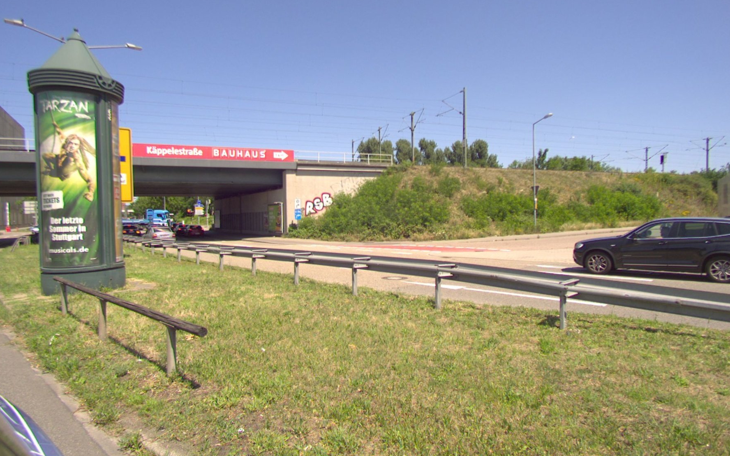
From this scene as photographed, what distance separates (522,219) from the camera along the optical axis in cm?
3332

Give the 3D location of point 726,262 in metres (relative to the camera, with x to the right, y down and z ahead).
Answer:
(9.04, 0.84, 10.60)

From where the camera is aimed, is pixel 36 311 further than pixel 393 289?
No

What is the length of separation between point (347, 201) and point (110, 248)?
2742cm

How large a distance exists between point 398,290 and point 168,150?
1159 inches

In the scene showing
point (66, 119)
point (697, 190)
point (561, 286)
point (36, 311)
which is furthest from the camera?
point (697, 190)

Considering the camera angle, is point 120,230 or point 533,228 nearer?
point 120,230

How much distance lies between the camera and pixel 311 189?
3797 cm

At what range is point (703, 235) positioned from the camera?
11.0m

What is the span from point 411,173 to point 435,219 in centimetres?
955

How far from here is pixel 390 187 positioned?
117 ft

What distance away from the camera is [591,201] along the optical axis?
44.1 metres

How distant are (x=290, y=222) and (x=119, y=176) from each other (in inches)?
1130

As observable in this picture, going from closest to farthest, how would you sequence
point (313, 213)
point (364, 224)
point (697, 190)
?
point (364, 224)
point (313, 213)
point (697, 190)

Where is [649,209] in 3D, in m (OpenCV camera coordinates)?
(29.45, -1.91, 43.47)

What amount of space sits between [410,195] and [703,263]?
24.2 meters

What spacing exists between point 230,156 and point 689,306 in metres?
34.2

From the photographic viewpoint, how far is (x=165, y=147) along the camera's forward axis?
3263cm

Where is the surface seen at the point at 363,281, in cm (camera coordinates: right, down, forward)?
(-4, 145, 1144)

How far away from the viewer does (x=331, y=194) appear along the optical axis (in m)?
38.8

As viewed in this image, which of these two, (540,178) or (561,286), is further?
(540,178)

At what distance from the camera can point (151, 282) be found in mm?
9479

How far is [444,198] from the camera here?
35.9 metres
